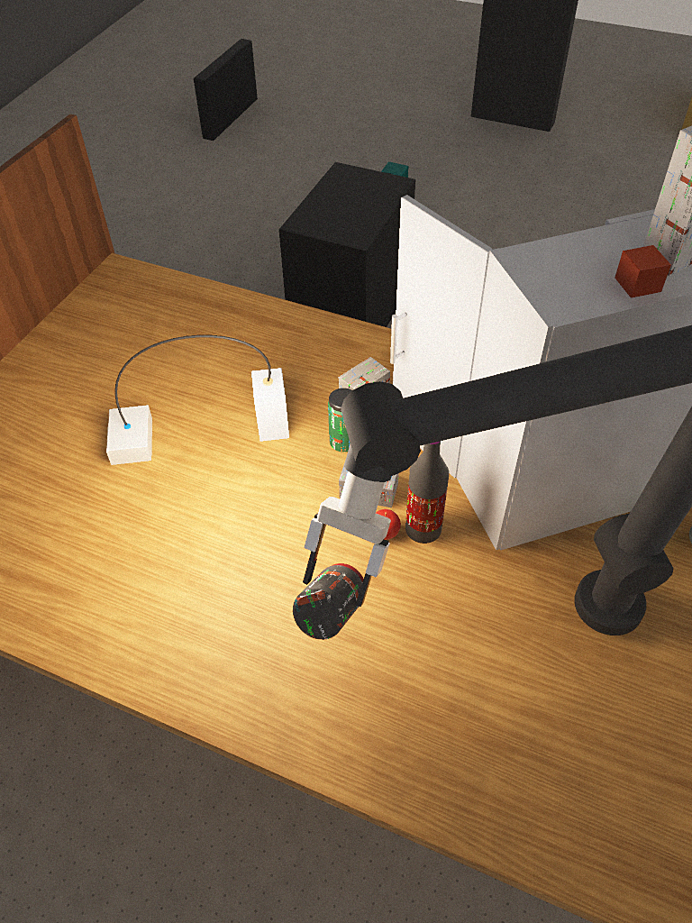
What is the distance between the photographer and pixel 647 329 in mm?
1260

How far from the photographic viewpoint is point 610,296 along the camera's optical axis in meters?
1.231

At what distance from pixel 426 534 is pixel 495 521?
140mm

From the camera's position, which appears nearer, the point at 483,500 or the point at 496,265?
the point at 496,265

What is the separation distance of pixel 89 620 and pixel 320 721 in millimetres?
494

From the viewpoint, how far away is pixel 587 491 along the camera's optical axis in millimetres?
1577

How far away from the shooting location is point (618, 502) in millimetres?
1651

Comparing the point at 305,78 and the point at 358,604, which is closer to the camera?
the point at 358,604

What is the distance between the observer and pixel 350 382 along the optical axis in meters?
1.748

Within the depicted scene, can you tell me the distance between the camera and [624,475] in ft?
5.174

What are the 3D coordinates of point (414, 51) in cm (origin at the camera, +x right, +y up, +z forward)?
(41.8, 248.3, 485.1)

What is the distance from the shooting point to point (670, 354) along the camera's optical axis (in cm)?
104.2

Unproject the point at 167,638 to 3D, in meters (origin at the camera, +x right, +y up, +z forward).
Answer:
(-0.340, -0.337, 1.520)

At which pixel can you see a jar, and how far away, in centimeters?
(328, 601), 123.5 centimeters

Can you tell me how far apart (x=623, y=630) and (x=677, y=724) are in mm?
183

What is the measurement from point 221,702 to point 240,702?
3.4 cm

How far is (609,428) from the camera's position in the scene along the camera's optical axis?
1435 mm

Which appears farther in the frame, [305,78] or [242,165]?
[305,78]
